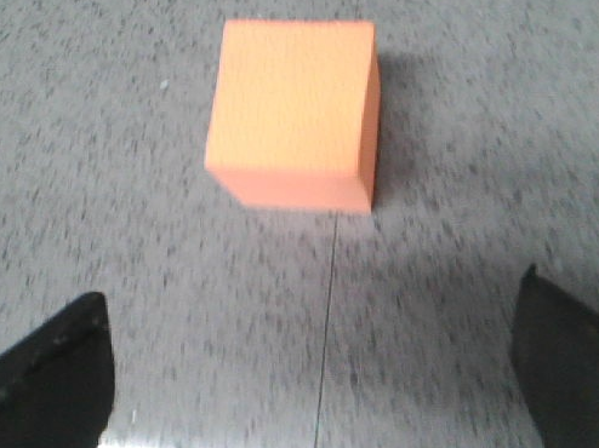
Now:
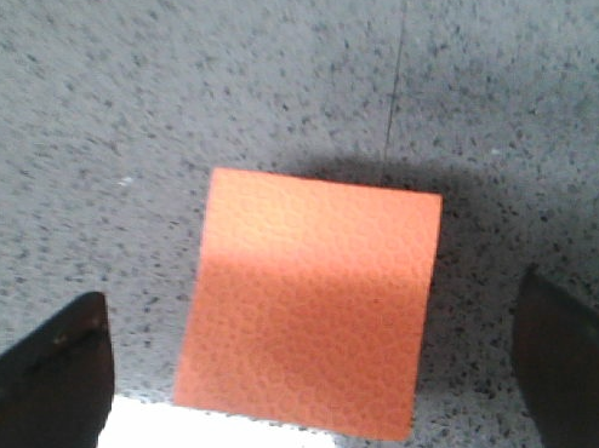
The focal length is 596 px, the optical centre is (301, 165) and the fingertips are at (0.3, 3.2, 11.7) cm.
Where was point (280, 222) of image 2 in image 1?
[270, 49]
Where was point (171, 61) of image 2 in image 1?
out of view
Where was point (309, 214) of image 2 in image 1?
[289, 43]
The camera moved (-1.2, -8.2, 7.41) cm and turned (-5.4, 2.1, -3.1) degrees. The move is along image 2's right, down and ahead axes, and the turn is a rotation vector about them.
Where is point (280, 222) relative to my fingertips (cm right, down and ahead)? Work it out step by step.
In image 1: (270, 49)
Lens distortion: small
Corrected for the turn = (270, 49) rotated by (5.4, -2.1, 3.1) degrees = (255, -13)
Disparity in y = -13 − 222 = -235 px
Pixels from centre = -13 − 165 = -178 px
Depth = (focal length × move down − pixels from centre × move ahead) ÷ disparity = (596 × (-8.2) − (-178) × 7.41) ÷ (-235) = (-4887.2 − (-1318.98)) ÷ (-235) = -3568.22 ÷ (-235) = 15.2 cm
Right of the camera = (x − centre x) × depth ÷ focal length = (280 − 301) × 15.2 ÷ 596 = -0.5 cm
Down from the camera = (y − centre y) × depth ÷ focal length = (222 − 165) × 15.2 ÷ 596 = 1.5 cm
From the fingertips = (right, down, depth) − fingertips = (-0.5, 1.5, 15.2) − (0.3, 3.2, 11.7) = (-0.8, -1.7, 3.5) cm
If I closed now, would that point be between the fingertips? no
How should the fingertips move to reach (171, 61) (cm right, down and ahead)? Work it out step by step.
In image 1: out of view, so can't triangulate
Estimated depth ≈ 23.4 cm
Right of the camera = (x − centre x) × depth ÷ focal length = (171 − 301) × 23.4 ÷ 596 = -5.1 cm
Down from the camera = (y − centre y) × depth ÷ focal length = (61 − 165) × 23.4 ÷ 596 = -4.1 cm
From the fingertips = (right, down, depth) − fingertips = (-5.1, -4.1, 23.4) − (0.3, 3.2, 11.7) = (-5.4, -7.3, 11.7) cm
If I closed now, would that point be between the fingertips? no
